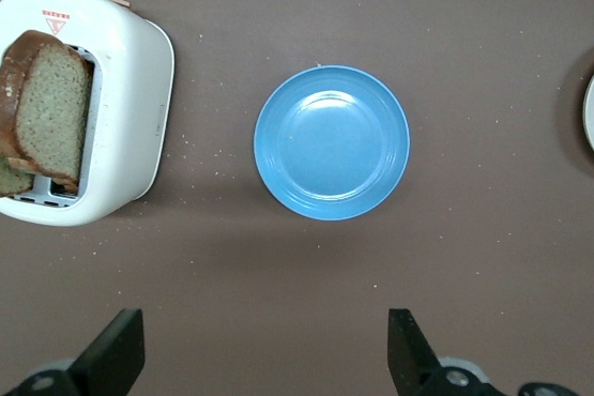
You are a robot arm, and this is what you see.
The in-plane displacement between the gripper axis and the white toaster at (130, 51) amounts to 14.1 cm to the left and 14.3 cm up.
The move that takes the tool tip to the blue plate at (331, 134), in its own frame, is 5.8 cm to the right, 6.3 cm up and 38.5 cm forward.
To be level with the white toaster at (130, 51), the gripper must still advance 23.0 cm.
